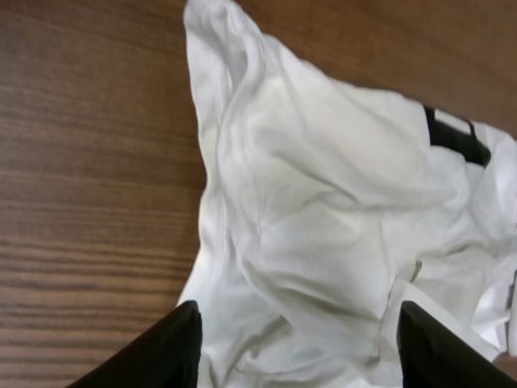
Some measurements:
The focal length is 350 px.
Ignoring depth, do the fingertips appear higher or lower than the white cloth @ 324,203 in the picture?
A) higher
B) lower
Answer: B
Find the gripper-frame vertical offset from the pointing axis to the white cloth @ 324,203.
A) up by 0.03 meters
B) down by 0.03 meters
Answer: B
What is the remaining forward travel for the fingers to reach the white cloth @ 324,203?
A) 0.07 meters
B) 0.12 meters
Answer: B
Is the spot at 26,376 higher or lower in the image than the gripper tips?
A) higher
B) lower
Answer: B
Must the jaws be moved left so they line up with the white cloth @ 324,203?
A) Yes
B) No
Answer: B
